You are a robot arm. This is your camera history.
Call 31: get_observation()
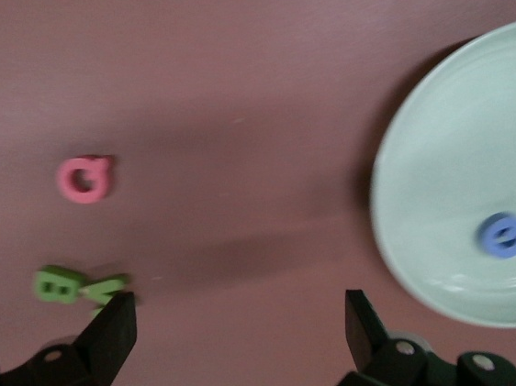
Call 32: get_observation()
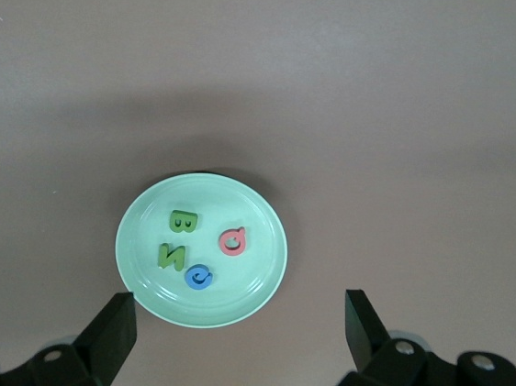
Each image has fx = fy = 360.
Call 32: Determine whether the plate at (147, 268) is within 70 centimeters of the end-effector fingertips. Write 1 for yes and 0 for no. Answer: 1
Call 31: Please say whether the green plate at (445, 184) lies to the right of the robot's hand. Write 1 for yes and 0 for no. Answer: 1
